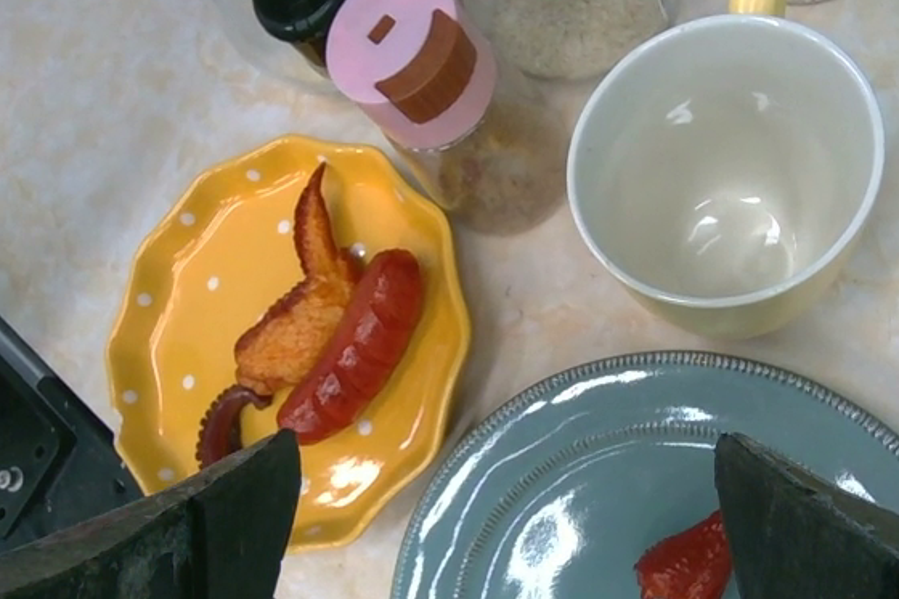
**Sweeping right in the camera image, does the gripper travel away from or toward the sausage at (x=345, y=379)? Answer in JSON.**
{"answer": "away from"}

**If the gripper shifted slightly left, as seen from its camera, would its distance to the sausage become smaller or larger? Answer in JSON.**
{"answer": "smaller"}

